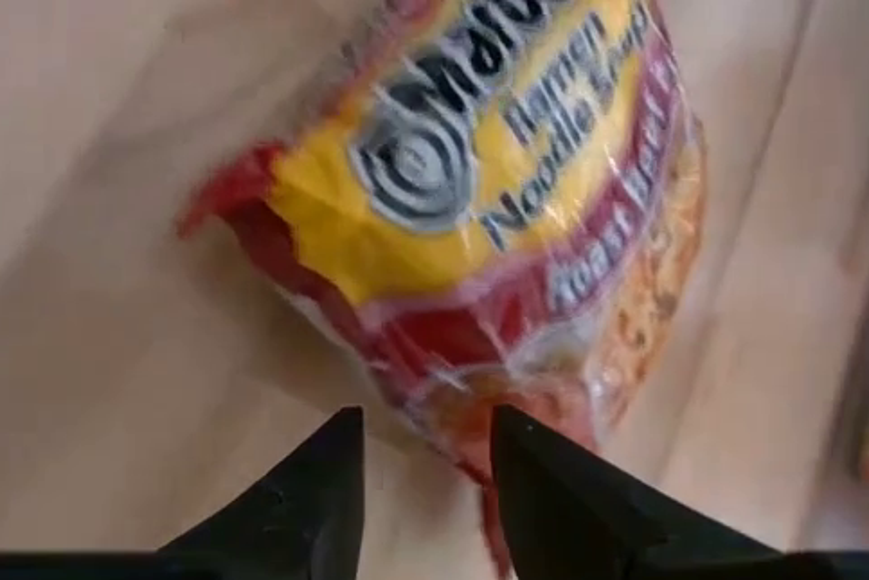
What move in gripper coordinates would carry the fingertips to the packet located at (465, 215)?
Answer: Right by 0.4 centimeters, up by 3.8 centimeters and forward by 0.6 centimeters
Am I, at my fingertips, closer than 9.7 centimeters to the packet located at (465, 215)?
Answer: Yes
